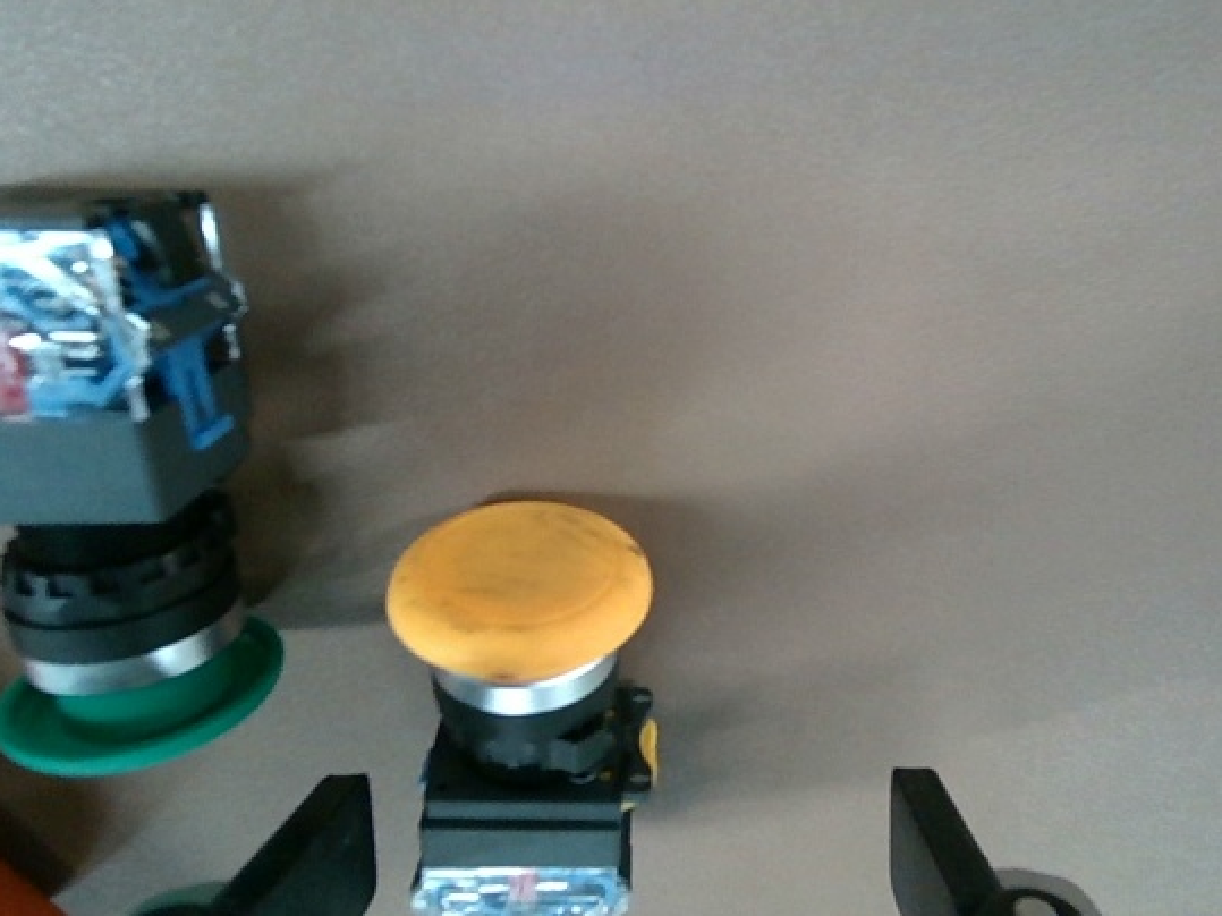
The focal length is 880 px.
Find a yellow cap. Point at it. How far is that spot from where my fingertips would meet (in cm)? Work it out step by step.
Where the fingertips would meet: pixel (636, 791), depth ≈ 16.4 cm
Yellow cap: pixel (520, 590), depth ≈ 12.6 cm
Ahead = object depth − fingertip depth = 12.6 − 16.4 = -3.8 cm
Right of the fingertips ≈ -1.4 cm
Down from the fingertips ≈ -4.3 cm
Distance = √(ahead² + right² + down²) = √((-3.8)² + (-1.4)² + (-4.3)²) = 5.9 cm
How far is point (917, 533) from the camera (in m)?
0.154
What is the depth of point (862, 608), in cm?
16.0
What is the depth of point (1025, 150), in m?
0.126
